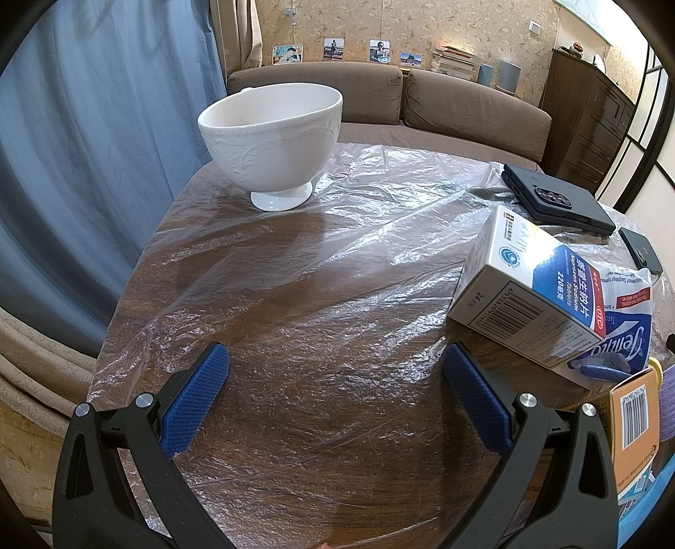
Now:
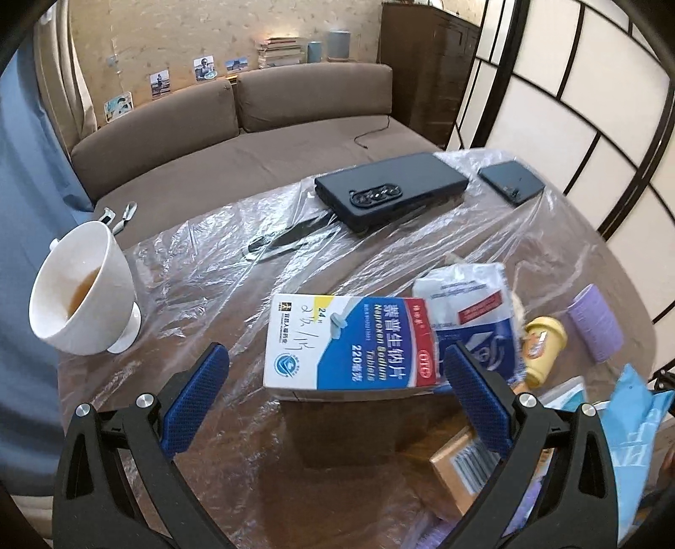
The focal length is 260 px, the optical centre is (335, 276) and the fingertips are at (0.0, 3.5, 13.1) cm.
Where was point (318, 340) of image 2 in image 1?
[533, 252]
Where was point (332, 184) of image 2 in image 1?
[520, 174]
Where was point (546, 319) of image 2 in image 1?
[654, 357]
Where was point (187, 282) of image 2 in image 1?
[375, 185]
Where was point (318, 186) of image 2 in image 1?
[506, 171]
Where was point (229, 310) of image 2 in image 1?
[418, 221]
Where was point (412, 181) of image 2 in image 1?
[578, 204]
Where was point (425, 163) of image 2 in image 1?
[587, 198]
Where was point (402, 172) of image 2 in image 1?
[571, 194]
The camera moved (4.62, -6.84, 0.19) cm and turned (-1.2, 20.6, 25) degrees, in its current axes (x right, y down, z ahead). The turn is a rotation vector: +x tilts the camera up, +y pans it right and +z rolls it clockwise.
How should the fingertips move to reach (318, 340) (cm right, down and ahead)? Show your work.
In image 1: (533, 252)
Lens distortion: too large to triangulate
Estimated depth: about 11.0 cm
Right of the camera = (x - centre x) * depth / focal length = (318 - 335) * 11.0 / 260 = -0.7 cm
Down from the camera = (y - centre y) * depth / focal length = (340 - 276) * 11.0 / 260 = 2.7 cm
From the fingertips = (right, down, depth) - fingertips = (-0.7, 2.7, 11.0) - (0.0, 3.5, 13.1) = (-0.7, -0.8, -2.1) cm
Between the fingers? maybe
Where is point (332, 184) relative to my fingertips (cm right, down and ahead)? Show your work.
In image 1: (520, 174)
Lens distortion: too large to triangulate
Estimated depth: about 21.9 cm
Right of the camera: about -0.2 cm
Down from the camera: about -8.1 cm
From the fingertips = (right, down, depth) - fingertips = (-0.2, -8.1, 21.9) - (0.0, 3.5, 13.1) = (-0.2, -11.6, 8.8) cm
Between the fingers? no
